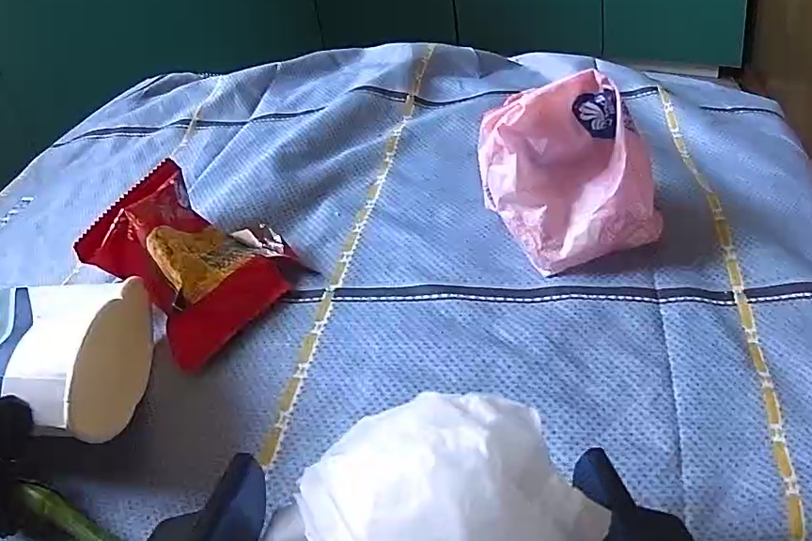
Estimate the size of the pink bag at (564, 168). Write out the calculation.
True size ≈ 6.6 cm
Edge pixels: (538, 87), (594, 261)
Size in pixels = sqrt((594 - 538)^2 + (261 - 87)^2) = 183 px
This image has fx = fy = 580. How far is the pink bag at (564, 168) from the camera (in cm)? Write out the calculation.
Depth = focal length * true size / size in pixels = 580 * 6.6 / 183 = 20.9 cm
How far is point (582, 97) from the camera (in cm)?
19.3
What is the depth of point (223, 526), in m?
0.088
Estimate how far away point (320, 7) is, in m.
1.561
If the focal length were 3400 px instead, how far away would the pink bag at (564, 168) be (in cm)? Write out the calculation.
Depth = focal length * true size / size in pixels = 3400 * 6.6 / 183 = 122.6 cm
